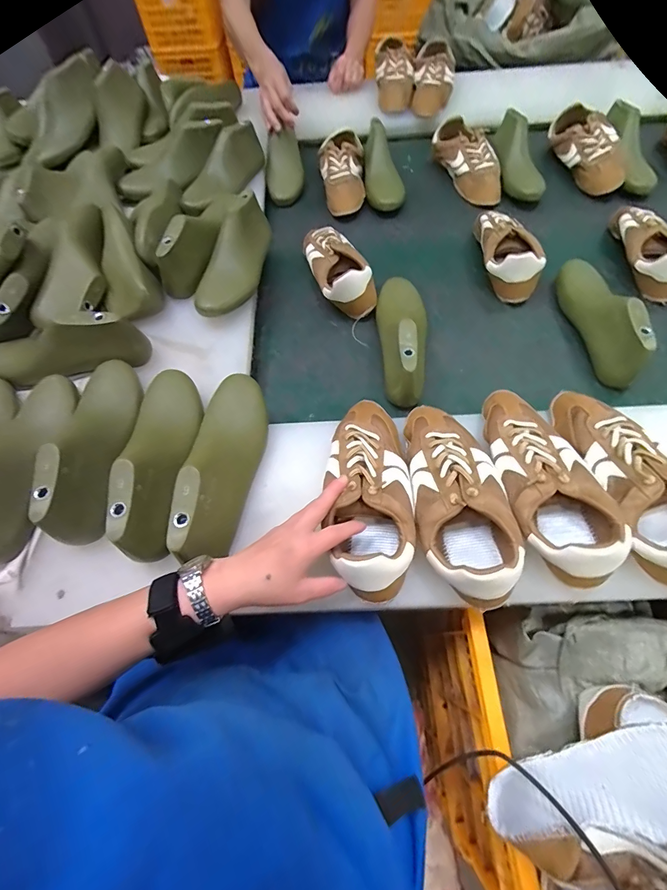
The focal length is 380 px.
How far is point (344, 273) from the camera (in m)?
0.66
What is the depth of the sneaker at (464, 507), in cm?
43.0
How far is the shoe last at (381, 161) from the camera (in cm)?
84.5
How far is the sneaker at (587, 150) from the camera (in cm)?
84.1
